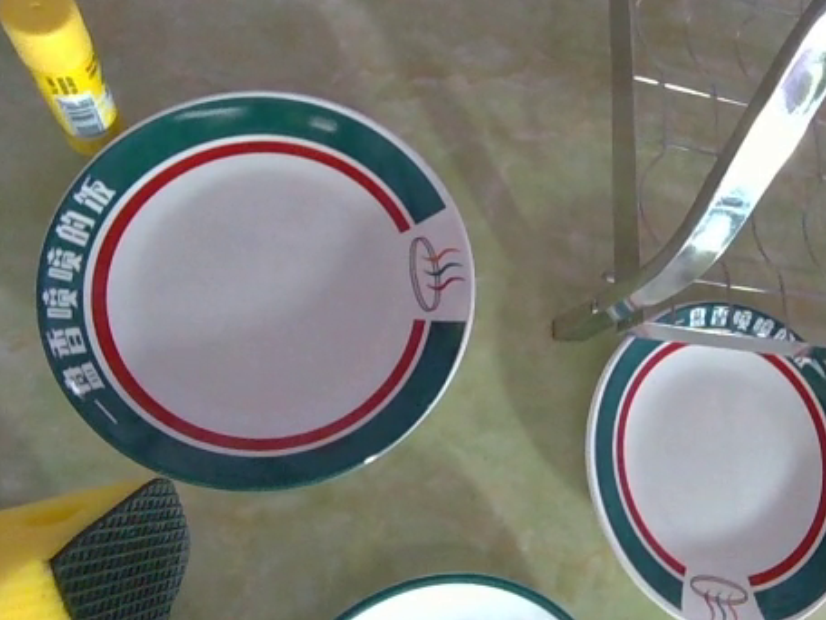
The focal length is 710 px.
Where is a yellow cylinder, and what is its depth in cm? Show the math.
Pixel: (60, 60)
Edge pixels: (33, 79), (93, 44)
Size in pixels = √((93 − 33)² + (79 − 44)²) = 69 px
True size ≈ 2.8 cm
Distance = focal length × true size ÷ size in pixels = 710 × 2.8 ÷ 69 = 28.8 cm
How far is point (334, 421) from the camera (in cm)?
34.4
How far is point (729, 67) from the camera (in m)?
0.512
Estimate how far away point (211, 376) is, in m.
0.337
